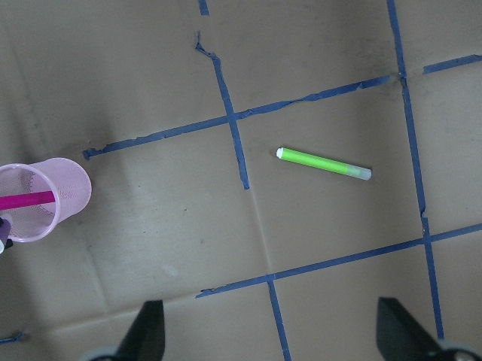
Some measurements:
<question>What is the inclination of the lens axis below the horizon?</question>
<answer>80°.</answer>
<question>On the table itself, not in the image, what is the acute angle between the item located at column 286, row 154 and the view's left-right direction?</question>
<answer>14°.</answer>
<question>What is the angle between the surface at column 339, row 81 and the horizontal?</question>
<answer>0°.</answer>
